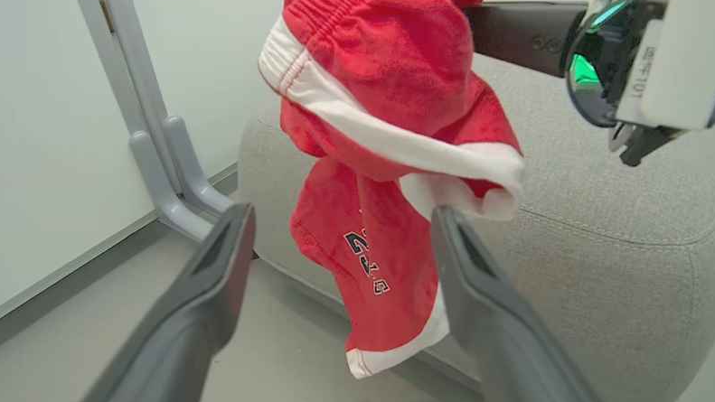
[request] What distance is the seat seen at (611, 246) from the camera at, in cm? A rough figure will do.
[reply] From the lens, the seat seen at (611, 246) is about 37 centimeters away.
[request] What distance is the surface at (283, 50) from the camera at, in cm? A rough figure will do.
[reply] From the lens, the surface at (283, 50) is about 15 centimeters away.
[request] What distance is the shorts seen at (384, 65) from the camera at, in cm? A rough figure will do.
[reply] From the lens, the shorts seen at (384, 65) is about 15 centimeters away.
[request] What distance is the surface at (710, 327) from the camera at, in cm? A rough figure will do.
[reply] From the lens, the surface at (710, 327) is about 38 centimeters away.
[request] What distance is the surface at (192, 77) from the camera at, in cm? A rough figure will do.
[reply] From the lens, the surface at (192, 77) is about 80 centimeters away.
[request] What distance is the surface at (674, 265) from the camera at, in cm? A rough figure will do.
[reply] From the lens, the surface at (674, 265) is about 36 centimeters away.
